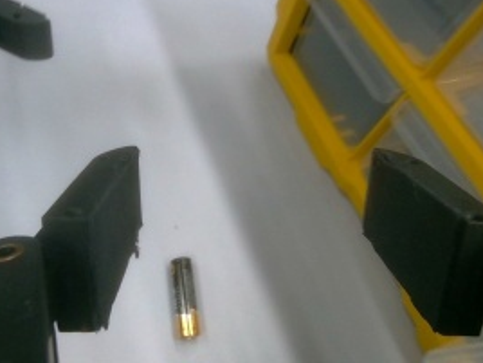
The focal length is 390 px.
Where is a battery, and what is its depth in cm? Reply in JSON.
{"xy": [182, 275], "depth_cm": 25.0}
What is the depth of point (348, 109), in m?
0.30
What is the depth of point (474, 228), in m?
0.07
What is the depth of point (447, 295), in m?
0.07
